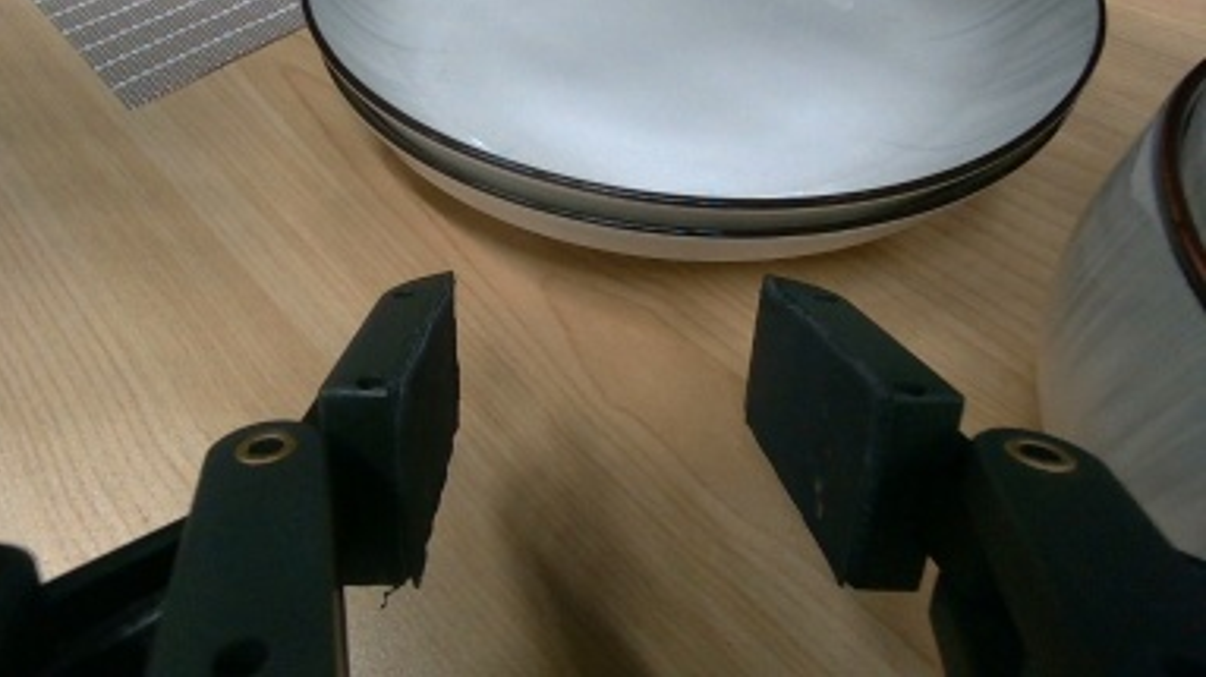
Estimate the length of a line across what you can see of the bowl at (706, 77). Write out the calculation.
Actual size ~ 13.8 cm
Opposite edges: (341, 86), (1081, 86)
Size in pixels = 1081 - 341 = 740 px
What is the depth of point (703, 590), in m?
0.113
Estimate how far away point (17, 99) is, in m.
0.194
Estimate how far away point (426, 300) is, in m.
0.090
